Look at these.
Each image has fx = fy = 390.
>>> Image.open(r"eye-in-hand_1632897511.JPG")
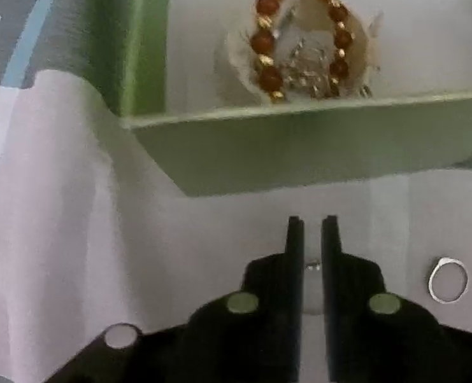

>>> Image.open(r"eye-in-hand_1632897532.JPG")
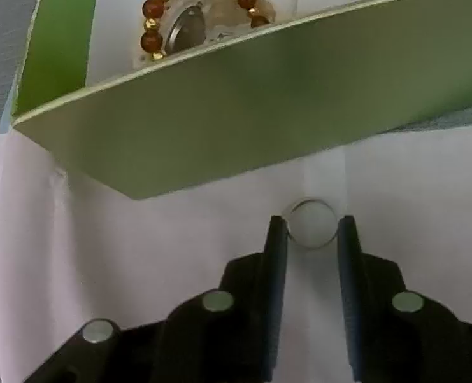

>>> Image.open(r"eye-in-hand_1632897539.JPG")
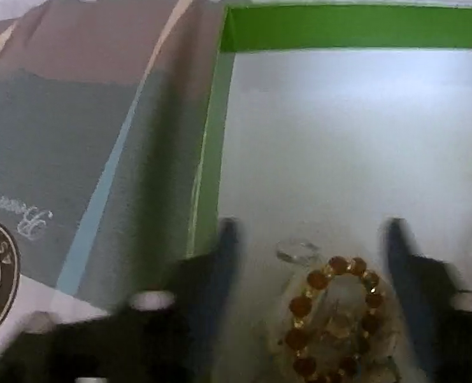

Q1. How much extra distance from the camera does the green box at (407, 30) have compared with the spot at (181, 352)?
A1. 12.0 centimeters

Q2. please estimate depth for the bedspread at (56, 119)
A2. 27.4 centimeters

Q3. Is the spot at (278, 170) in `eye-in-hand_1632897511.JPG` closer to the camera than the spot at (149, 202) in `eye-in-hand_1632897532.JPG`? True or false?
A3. true

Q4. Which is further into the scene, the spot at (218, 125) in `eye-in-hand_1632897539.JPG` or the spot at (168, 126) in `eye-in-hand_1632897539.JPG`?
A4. the spot at (168, 126) in `eye-in-hand_1632897539.JPG`

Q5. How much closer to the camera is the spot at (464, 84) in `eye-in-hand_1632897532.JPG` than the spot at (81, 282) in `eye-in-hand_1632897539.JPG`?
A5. 9.6 centimeters

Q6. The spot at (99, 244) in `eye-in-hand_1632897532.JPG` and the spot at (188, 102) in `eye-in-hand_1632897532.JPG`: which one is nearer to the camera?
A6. the spot at (188, 102) in `eye-in-hand_1632897532.JPG`

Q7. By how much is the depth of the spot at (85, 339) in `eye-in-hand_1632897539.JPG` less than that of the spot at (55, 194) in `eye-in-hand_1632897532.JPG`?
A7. 7.7 centimeters

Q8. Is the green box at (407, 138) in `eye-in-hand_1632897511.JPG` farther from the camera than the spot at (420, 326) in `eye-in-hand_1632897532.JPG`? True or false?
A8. true

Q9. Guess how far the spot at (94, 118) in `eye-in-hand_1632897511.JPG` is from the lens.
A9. 14.4 centimeters

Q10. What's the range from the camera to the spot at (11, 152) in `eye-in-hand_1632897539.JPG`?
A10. 26.4 centimeters

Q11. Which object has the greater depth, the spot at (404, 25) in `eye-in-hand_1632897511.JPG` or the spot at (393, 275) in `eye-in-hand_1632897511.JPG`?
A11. the spot at (404, 25) in `eye-in-hand_1632897511.JPG`

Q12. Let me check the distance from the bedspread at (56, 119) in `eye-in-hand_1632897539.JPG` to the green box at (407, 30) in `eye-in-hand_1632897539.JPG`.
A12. 25.3 centimeters

